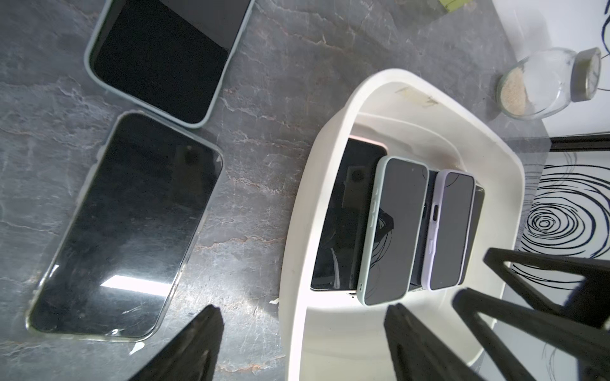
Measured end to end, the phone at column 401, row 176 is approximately 14 centimeters.
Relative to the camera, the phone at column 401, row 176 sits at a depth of 22 centimeters.
